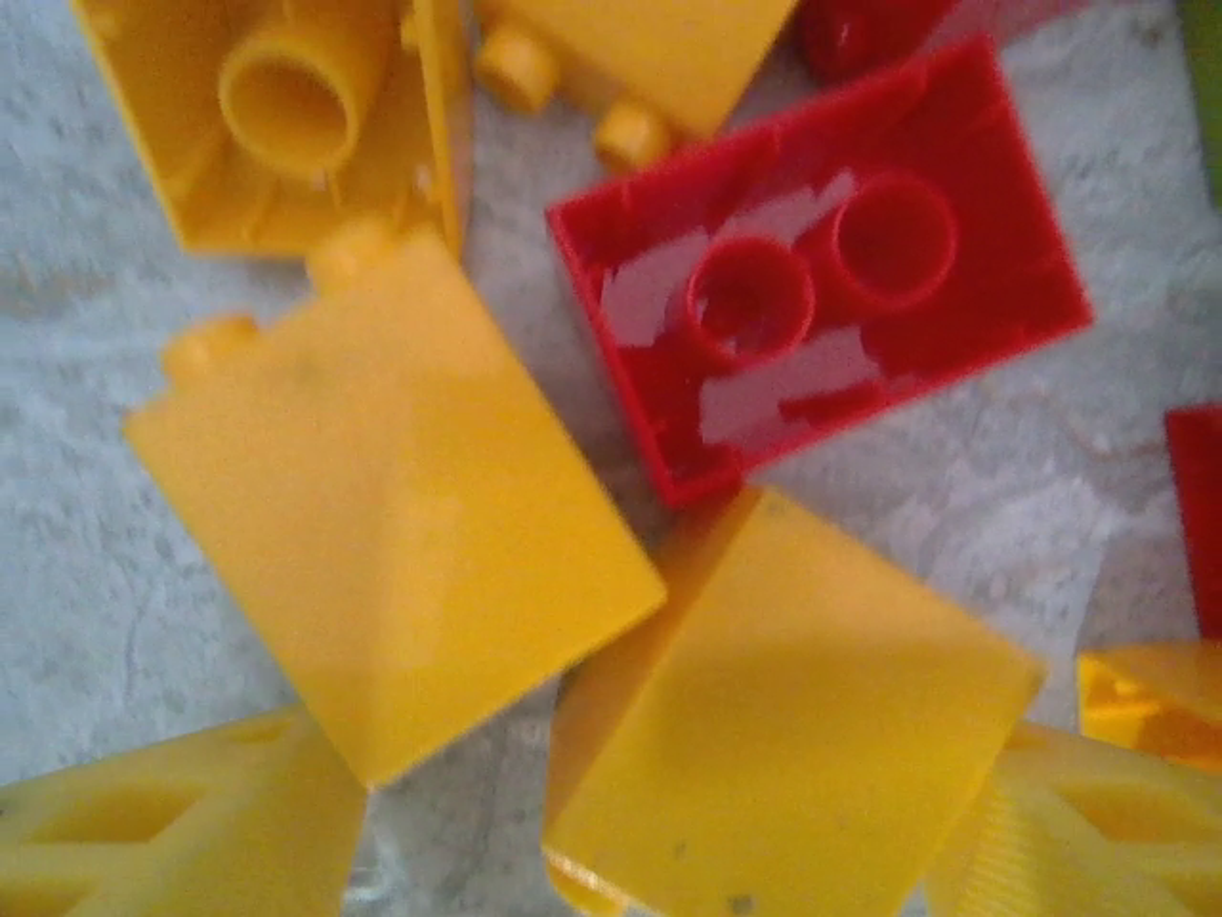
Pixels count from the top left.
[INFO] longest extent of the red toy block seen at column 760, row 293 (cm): 4.7
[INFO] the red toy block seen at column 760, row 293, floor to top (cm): 2.3
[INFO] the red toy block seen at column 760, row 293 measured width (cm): 3.0
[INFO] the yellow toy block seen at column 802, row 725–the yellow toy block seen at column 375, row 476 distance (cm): 4.3
